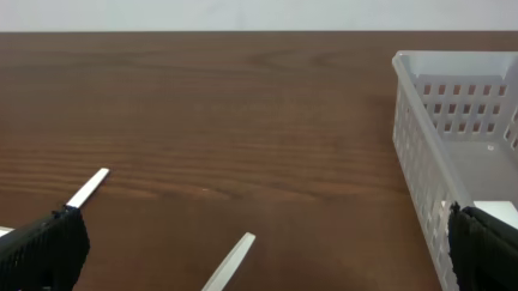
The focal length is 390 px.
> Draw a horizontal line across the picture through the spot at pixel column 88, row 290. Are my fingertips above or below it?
above
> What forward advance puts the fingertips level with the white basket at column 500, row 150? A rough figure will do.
24 cm
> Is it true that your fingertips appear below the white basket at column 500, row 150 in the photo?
yes
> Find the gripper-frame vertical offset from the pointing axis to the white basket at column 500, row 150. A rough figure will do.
down 14 cm
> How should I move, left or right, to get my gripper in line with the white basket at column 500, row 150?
right
